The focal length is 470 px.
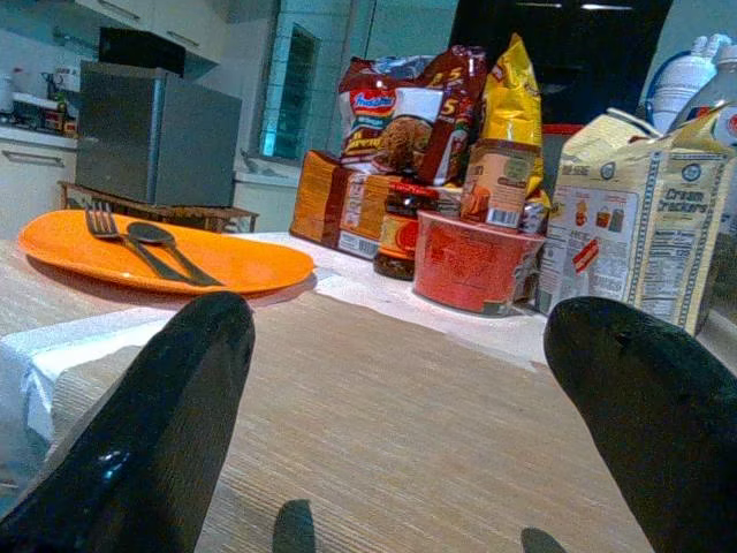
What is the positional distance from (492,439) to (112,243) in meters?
0.36

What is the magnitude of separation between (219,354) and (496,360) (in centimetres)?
28.2

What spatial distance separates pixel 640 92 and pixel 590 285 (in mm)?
362

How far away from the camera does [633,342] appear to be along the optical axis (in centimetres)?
7.5

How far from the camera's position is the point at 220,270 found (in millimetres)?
396

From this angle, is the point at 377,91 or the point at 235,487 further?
the point at 377,91

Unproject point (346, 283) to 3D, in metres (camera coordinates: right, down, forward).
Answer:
(-0.023, 0.011, 0.467)

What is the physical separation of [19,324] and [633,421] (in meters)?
0.28

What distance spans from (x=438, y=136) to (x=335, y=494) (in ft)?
1.56

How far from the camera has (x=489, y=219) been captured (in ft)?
1.42

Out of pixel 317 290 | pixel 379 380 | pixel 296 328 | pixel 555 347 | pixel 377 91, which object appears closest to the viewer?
pixel 555 347

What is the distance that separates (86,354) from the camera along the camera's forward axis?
0.22 meters

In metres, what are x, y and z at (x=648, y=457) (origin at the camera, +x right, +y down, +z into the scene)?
(0.044, 0.029, 0.073)

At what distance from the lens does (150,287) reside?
302 mm

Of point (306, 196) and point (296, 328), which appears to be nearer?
point (296, 328)

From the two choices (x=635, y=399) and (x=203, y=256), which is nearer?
(x=635, y=399)

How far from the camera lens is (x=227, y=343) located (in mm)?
84

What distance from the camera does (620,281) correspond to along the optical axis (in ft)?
1.34

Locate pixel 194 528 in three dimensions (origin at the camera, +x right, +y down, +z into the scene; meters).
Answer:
(-0.027, 0.039, 0.070)

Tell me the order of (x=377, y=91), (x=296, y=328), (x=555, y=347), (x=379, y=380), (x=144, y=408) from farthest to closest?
(x=377, y=91)
(x=296, y=328)
(x=379, y=380)
(x=555, y=347)
(x=144, y=408)

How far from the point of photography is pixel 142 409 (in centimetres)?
6.0

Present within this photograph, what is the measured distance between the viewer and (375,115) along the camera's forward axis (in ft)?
1.98
